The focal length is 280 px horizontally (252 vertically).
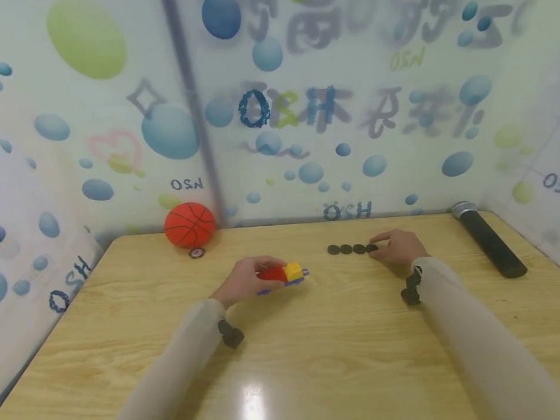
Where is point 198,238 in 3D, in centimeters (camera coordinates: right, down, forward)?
(-19.0, 7.4, 63.6)

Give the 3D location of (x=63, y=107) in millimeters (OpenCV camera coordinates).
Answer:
(-422, -223, 516)

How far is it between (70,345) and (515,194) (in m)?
0.98

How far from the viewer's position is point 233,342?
0.46m

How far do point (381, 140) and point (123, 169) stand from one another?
0.59m

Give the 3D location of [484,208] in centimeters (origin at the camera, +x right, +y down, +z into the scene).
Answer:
(51.2, -0.3, 72.8)

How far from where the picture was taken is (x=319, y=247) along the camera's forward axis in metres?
0.66

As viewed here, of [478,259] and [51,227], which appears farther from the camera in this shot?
[478,259]

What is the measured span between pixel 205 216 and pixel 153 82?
12.55 inches

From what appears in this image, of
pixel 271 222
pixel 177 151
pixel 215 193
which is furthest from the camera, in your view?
pixel 271 222

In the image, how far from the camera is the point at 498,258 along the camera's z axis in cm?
58.1

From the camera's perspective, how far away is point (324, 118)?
0.58 metres

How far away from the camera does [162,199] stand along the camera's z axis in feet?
2.28

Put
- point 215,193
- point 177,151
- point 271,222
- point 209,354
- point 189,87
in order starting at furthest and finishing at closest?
point 271,222 → point 215,193 → point 177,151 → point 189,87 → point 209,354

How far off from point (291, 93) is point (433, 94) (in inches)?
11.37

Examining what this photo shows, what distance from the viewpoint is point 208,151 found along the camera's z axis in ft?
1.98

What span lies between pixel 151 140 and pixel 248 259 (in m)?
0.35

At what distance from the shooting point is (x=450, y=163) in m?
0.67

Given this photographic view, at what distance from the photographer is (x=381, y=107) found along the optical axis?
0.58m

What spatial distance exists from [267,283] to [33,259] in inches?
17.00

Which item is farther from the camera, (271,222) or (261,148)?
(271,222)

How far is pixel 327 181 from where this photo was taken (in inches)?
26.75
